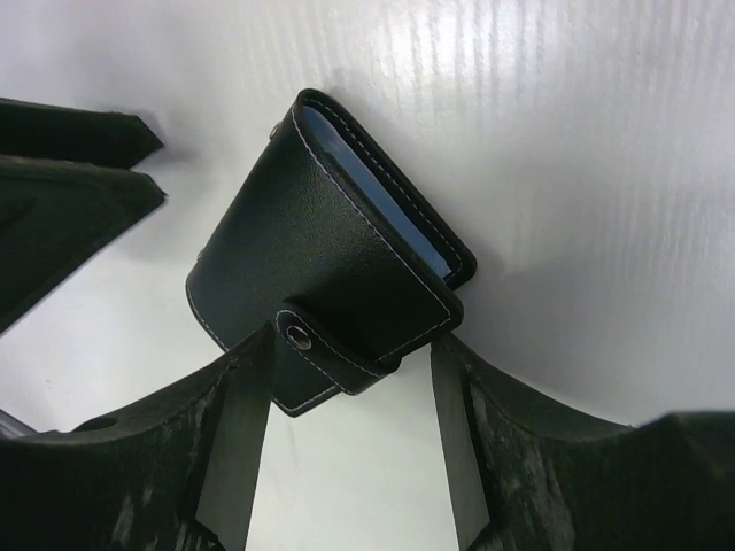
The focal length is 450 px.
Query: The point at [134, 194] and the point at [318, 209]: which is further from the camera?
Result: point at [134, 194]
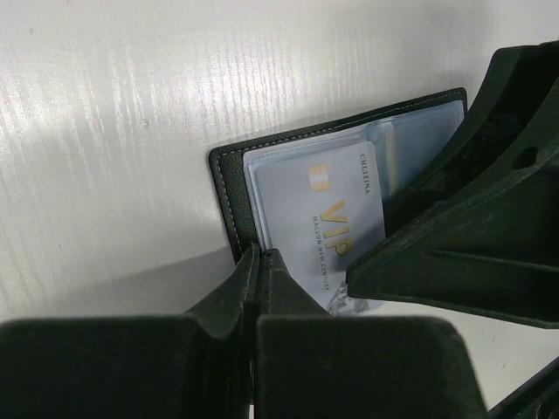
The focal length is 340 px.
Query: The point at [234, 318] and the point at [182, 212]: which is further from the camera?
Result: point at [182, 212]
